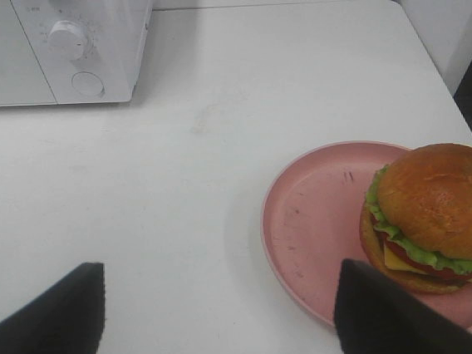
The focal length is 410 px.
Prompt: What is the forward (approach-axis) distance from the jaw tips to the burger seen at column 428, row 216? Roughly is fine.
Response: Around 17 cm forward.

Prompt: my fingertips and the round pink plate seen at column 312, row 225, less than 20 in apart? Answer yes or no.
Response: Yes.

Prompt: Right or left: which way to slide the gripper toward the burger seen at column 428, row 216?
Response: Right, no doubt.

